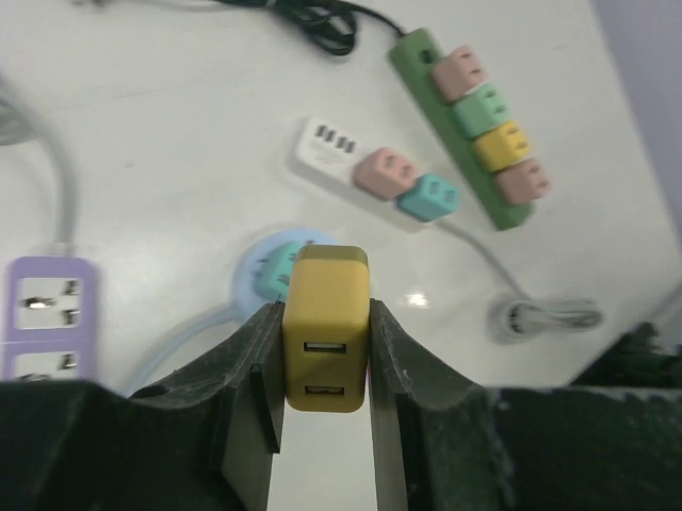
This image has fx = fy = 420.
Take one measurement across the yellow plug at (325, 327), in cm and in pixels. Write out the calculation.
Real span ≈ 5.5 cm
Edges: (322, 411), (328, 245)
Span in pixels = √((328 - 322)² + (411 - 245)²) = 166 px
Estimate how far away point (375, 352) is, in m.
0.098
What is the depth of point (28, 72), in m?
0.309
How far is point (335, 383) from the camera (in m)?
0.124
